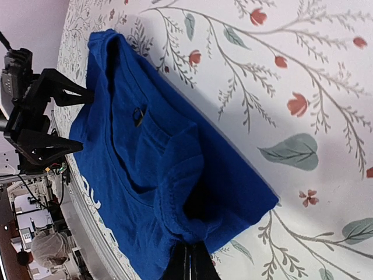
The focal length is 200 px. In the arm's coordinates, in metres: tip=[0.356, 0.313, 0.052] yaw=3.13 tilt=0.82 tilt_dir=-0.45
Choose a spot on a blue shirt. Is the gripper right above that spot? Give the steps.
Blue shirt: at (192, 201)
Where the gripper would land: (230, 213)
Offset right in the picture ≈ -0.022 m
Offset up in the picture ≈ 0.008 m
Picture right, in the arm's axes = (cos(yaw), sin(yaw)) = (cos(3.13), sin(3.13)) = (-1.000, 0.012)
Picture up, in the arm's axes = (-sin(yaw), cos(yaw)) = (-0.012, -1.000)
Move = offset right · picture right + offset up · picture up = -0.022 · (-1.000, 0.012) + 0.008 · (-0.012, -1.000) = (0.022, -0.008) m
Goal = tip + move = (0.356, 0.313) + (0.022, -0.008) = (0.378, 0.305) m
Length of the move = √(0.022² + (-0.008)²) = 0.023 m
Lined up (within 0.02 m)? 0.023 ≥ 0.02, so no
